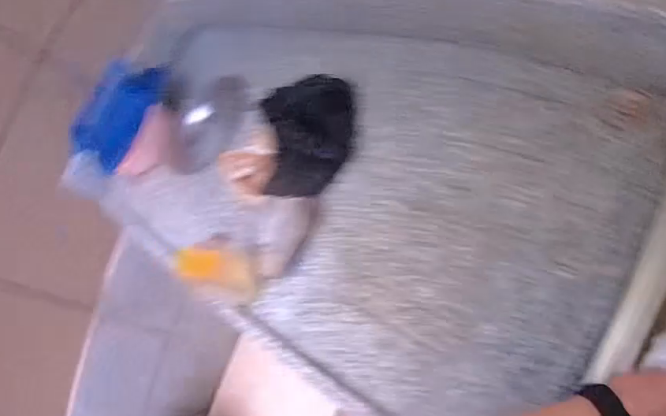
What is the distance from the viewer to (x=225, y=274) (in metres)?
0.746

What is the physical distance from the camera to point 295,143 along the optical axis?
0.843 metres

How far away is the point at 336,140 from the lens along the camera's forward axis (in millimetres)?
814

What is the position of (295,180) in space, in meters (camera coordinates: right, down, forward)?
(-0.064, -0.048, 0.829)

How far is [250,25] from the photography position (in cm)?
110.9

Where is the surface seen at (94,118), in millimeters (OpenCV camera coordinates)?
(-766, -302, 1390)

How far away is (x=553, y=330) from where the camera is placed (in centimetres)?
51.9

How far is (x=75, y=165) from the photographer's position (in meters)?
1.451

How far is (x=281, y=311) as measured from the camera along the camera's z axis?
77.7 cm

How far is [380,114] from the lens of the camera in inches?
32.21

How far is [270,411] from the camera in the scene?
1726 mm
